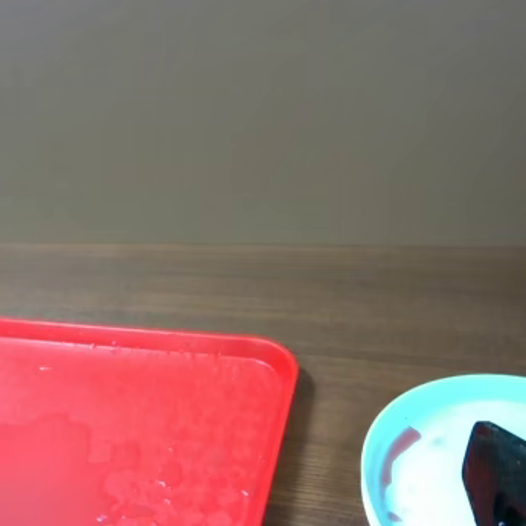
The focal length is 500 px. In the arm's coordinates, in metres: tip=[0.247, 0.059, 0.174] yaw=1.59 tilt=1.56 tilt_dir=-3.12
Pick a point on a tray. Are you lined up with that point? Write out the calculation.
Tray: pixel (125, 388)
Going straight down, the gripper lands: below the picture
Gap right in the picture: about -0.105 m
Gap up in the picture: about 0.251 m
Picture right, in the arm's axes = (cos(yaw), sin(yaw)) = (cos(1.59), sin(1.59)) = (-0.019, 1.000)
Picture up, in the arm's axes = (-sin(yaw), cos(yaw)) = (-1.000, -0.019)
Move = gap right * picture right + gap up * picture up = -0.105 * (-0.019, 1.000) + 0.251 * (-1.000, -0.019) = (-0.249, -0.110) m
Target = tip + move = (0.247, 0.059) + (-0.249, -0.110) = (-0.002, -0.051) m
Distance to move = sqrt((-0.249)^2 + (-0.110)^2) = 0.272 m
Lined up (within 0.02 m)? 0.272 >= 0.02, so no
